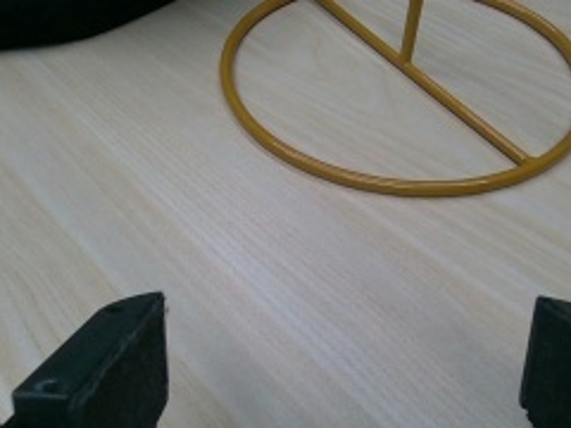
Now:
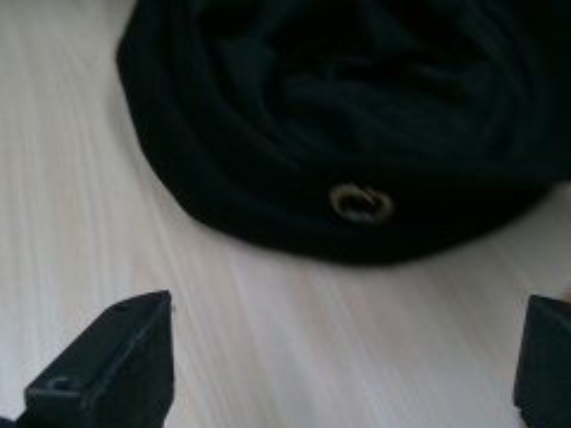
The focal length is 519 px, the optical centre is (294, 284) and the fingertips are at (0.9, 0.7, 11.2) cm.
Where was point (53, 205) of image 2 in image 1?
out of view
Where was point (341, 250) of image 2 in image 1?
[42, 35]
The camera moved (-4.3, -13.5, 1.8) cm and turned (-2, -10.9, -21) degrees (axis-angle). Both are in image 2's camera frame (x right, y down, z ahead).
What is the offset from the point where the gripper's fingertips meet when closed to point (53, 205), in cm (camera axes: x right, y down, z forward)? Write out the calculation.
Same point in image 1: out of view, so can't triangulate
Depth ≈ 23.7 cm
Right of the camera = (x - centre x) × depth / focal length = (53 - 294) × 23.7 / 519 = -11.0 cm
Down from the camera = (y - centre y) × depth / focal length = (205 - 284) × 23.7 / 519 = -3.6 cm
From the fingertips = (right, down, depth) - fingertips = (-11.0, -3.6, 23.7) - (0.9, 0.7, 11.2) = (-11.9, -4.3, 12.5) cm
If I closed now, would that point be between the fingertips? no
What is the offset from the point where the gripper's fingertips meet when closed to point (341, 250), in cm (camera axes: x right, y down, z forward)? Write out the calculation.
Same point in image 1: (42, 35)
Lens distortion: small
With the camera's turn undone = (42, 35) rotated by (2, 10.9, 21) degrees = (252, -28)
Shift in y = -28 - 250 = -278 px
Pixels from centre = -28 - 284 = -312 px
Depth = (focal length × move down - pixels from centre × move ahead) / shift = (519 × (-13.5) - (-312) × 1.8) / (-278) = (-7006.5 - (-561.6)) / (-278) = -6444.9 / (-278) = 23.2 cm
Right of the camera = (x - centre x) × depth / focal length = (341 - 294) × 23.2 / 519 = 2.1 cm
Down from the camera = (y - centre y) × depth / focal length = (250 - 284) × 23.2 / 519 = -1.5 cm
From the fingertips = (right, down, depth) - fingertips = (2.1, -1.5, 23.2) - (0.9, 0.7, 11.2) = (1.2, -2.2, 12.0) cm
If I closed now, would that point be between the fingertips? no
